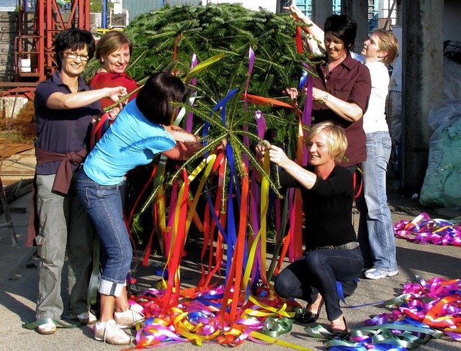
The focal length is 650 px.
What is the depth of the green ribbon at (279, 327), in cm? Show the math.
Edges: (262, 327), (292, 328)
Real span ≈ 17.9 cm
Apparent span = sqrt((292 - 262)^2 + (328 - 327)^2) = 30 px
Distance = focal length * real span / apparent span = 650 * 17.9 / 30 = 387.8 cm
